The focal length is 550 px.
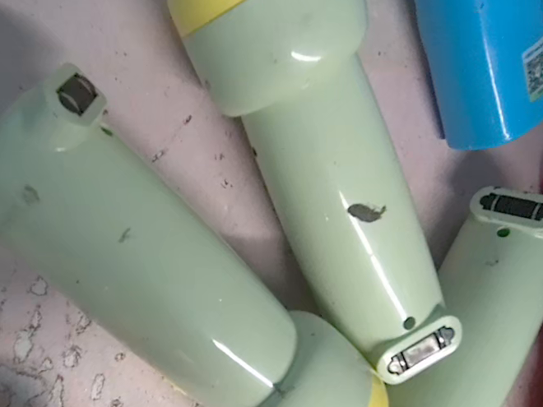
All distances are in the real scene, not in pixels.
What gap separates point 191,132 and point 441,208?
10.4 centimetres

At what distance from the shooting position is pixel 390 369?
164 millimetres

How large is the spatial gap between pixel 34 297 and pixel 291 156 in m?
0.077

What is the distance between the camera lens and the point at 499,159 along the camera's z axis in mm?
235

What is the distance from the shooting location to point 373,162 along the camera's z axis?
0.510 feet

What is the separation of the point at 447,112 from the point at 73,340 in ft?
0.476

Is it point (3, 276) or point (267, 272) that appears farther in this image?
point (267, 272)

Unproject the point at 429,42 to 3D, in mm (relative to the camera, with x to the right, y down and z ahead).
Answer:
(51, -47, 203)

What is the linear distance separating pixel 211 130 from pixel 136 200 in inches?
2.11

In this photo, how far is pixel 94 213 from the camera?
0.117 metres

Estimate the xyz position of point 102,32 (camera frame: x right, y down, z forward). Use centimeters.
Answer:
(-4.6, -4.1, 15.3)

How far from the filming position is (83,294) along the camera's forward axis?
0.122m

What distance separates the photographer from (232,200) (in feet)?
0.569

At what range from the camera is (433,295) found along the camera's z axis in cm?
17.0

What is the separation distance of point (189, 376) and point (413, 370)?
0.072m

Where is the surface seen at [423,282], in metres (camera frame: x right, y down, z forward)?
(0.043, 0.023, 0.166)

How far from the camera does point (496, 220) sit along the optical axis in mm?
200

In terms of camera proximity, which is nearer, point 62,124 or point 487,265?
point 62,124

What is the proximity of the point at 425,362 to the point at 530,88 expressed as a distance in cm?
9.2

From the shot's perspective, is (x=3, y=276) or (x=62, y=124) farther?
(x=3, y=276)

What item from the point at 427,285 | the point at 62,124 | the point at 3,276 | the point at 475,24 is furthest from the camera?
the point at 475,24

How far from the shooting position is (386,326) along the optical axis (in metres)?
0.163

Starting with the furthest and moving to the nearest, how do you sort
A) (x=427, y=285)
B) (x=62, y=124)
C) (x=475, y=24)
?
1. (x=475, y=24)
2. (x=427, y=285)
3. (x=62, y=124)
